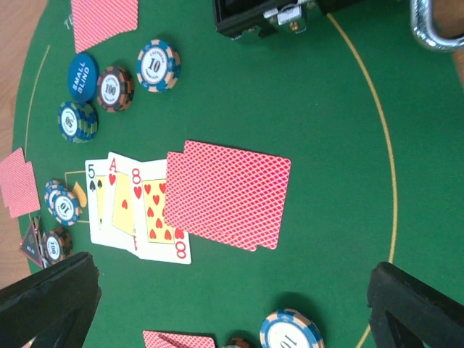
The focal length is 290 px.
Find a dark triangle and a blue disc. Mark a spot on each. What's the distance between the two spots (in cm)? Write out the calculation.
Dark triangle: at (31, 243), depth ≈ 35.4 cm
Blue disc: at (83, 76), depth ≈ 28.2 cm
Gap across the image ≈ 21.2 cm
Depth gap = 35.4 − 28.2 = 7.2 cm
Straight-line distance = √(gap across the image² + depth gap²) = √(21.2² + 7.2²) = 22.4 cm
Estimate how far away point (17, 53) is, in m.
0.355
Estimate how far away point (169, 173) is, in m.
0.238
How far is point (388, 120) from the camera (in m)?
0.154
